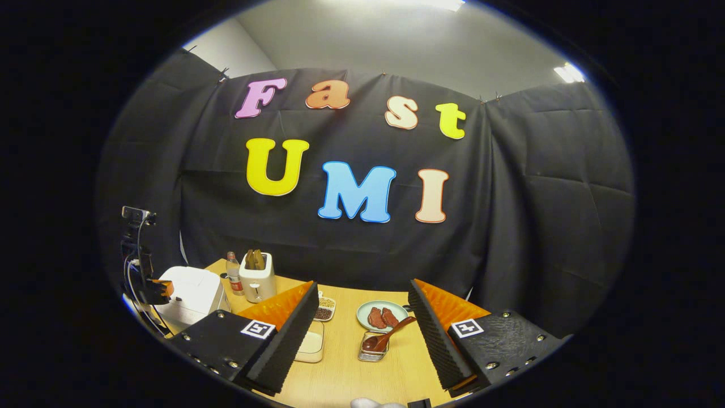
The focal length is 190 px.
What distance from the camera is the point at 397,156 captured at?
0.817 m

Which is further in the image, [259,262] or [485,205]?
[485,205]

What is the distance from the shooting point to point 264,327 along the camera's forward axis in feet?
0.203

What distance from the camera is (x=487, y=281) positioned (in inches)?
26.31

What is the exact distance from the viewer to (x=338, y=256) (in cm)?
85.3

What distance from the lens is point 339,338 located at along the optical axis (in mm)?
440

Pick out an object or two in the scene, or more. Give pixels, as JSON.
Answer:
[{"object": "metal chopstick holder", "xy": [373, 350]}, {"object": "wooden table", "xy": [351, 368]}, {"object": "rice cooker", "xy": [192, 294]}]

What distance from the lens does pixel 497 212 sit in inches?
28.83

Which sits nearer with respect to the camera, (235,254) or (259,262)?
(259,262)

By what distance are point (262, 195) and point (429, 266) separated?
0.944 metres

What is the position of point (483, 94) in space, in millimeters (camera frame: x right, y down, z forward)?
(888, -965, 869)

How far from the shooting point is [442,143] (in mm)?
827

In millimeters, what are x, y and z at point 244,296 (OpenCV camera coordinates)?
(-474, 393, 527)

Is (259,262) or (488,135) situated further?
(488,135)

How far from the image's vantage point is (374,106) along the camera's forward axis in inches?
30.51

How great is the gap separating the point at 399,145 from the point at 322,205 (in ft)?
1.586

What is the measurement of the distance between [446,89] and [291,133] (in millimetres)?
946

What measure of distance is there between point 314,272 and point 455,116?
125.6 centimetres
